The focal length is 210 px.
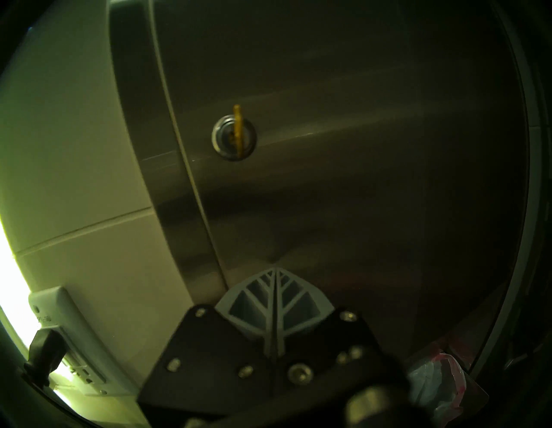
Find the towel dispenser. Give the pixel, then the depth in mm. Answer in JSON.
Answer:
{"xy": [358, 149], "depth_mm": 137}

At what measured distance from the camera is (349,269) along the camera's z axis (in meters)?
0.163

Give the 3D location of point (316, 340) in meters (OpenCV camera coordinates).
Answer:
(0.013, 0.039, 0.063)

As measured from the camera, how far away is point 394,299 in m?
0.186

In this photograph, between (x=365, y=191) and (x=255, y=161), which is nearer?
(x=255, y=161)

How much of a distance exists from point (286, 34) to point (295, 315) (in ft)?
0.485

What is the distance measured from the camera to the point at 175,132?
0.112 metres

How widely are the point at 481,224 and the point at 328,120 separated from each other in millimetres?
215

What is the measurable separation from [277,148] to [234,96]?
0.038 m

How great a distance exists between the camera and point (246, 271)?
0.144 m

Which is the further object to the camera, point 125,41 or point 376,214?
point 376,214

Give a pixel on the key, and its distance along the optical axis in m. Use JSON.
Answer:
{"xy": [237, 129], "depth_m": 0.117}

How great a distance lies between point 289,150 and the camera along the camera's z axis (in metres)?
0.127

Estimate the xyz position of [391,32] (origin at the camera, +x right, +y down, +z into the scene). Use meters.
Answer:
(0.081, -0.128, 0.119)

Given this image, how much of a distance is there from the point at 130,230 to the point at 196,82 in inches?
3.94

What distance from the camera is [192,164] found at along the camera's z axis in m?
0.118

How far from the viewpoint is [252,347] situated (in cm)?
6.1

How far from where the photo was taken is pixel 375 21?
0.115 meters

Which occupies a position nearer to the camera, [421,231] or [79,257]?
[79,257]
